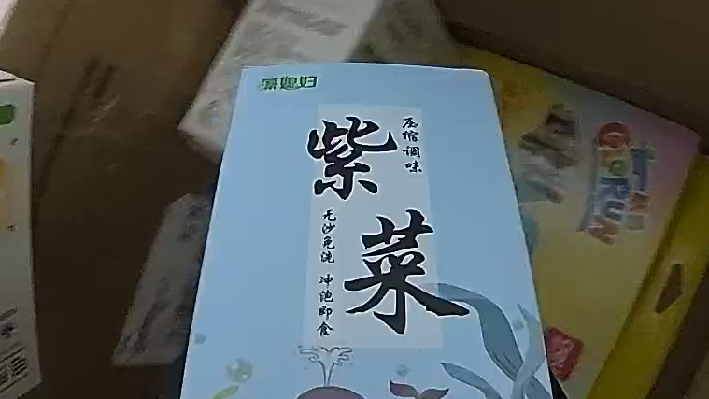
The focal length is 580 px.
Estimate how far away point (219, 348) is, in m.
0.096
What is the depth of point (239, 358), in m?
0.094
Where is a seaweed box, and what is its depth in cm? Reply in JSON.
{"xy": [365, 382], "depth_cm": 9.1}
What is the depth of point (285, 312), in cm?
10.0
